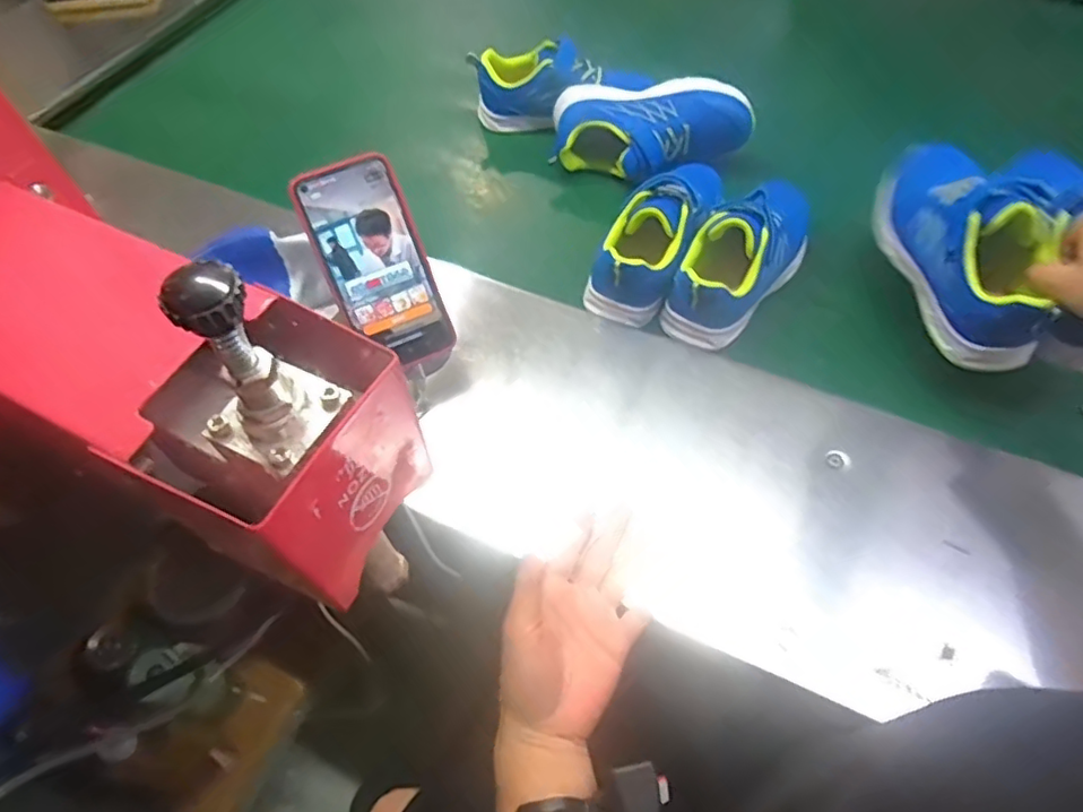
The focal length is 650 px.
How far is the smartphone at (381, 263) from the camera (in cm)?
50.7
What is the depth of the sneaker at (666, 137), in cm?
69.7
